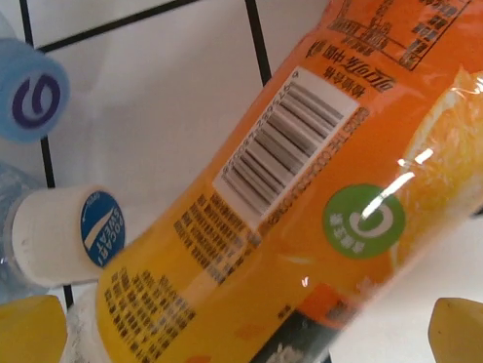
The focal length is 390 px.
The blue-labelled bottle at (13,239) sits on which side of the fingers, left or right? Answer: Left
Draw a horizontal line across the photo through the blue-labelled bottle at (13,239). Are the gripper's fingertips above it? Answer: No
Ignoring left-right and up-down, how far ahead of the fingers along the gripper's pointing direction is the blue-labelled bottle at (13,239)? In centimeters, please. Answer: About 2.4 cm
